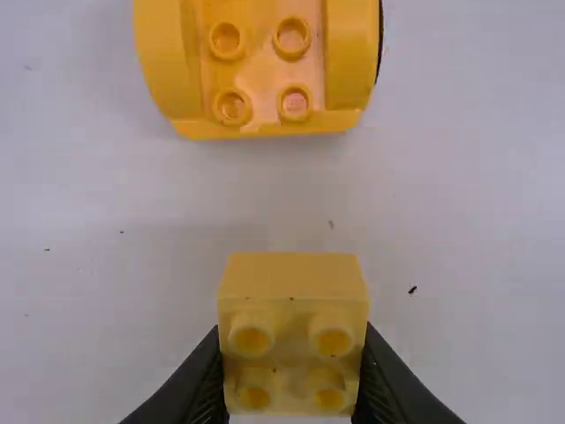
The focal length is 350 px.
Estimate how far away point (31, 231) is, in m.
0.120
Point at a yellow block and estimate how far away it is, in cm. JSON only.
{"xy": [293, 309], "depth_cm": 7.5}
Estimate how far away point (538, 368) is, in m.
0.124
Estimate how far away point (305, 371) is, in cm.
7.9
